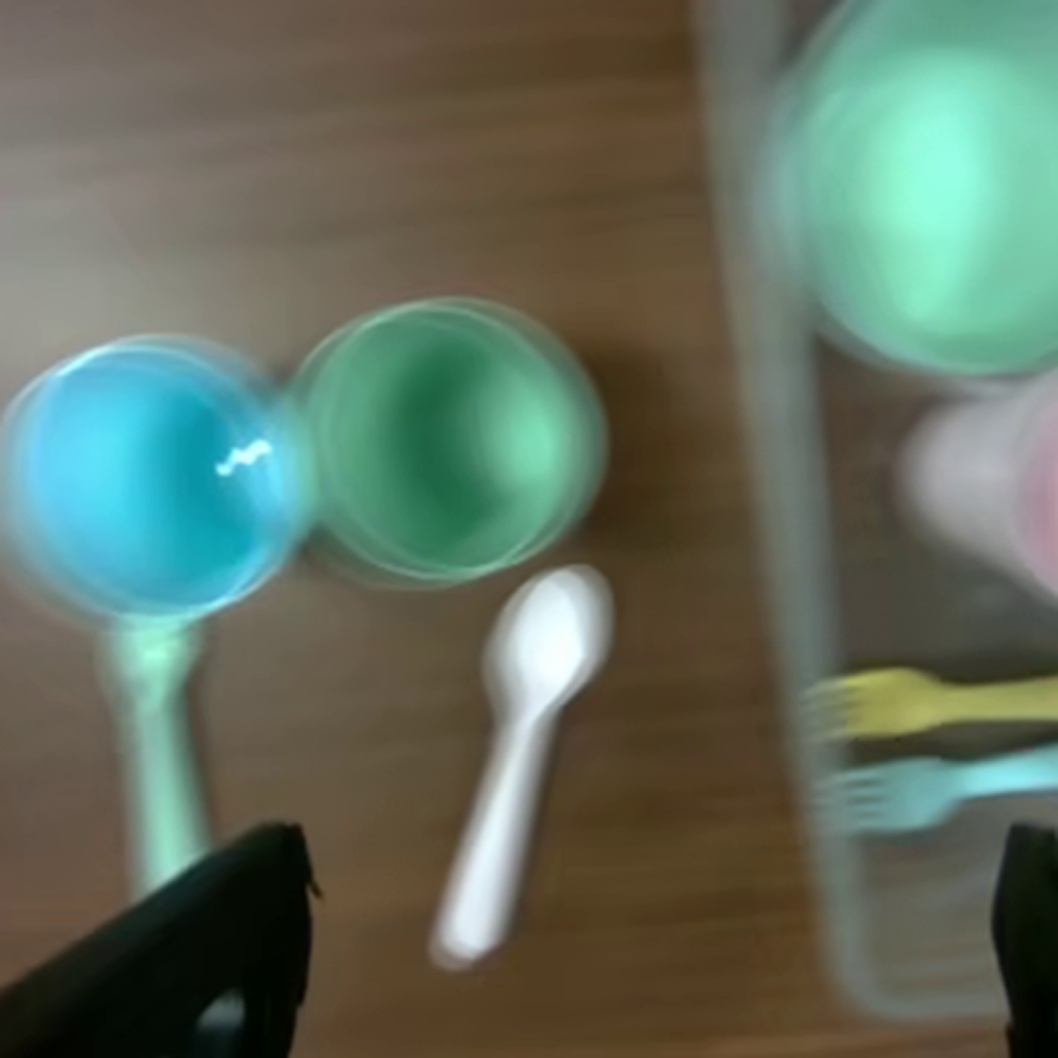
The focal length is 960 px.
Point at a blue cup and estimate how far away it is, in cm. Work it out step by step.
Pixel: (145, 474)
Opposite edges: (148, 339), (148, 615)
Size in pixels = 615 - 339 = 276 px
Actual size ≈ 7.7 cm
Distance from the camera = focal length × actual size / size in pixels = 960 × 7.7 / 276 = 26.8 cm
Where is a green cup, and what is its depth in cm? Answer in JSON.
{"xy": [445, 401], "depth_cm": 30.3}
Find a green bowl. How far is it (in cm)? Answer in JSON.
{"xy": [983, 177], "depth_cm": 32.5}
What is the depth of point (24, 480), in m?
0.256
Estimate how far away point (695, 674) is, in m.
0.361
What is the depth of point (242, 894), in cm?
8.1
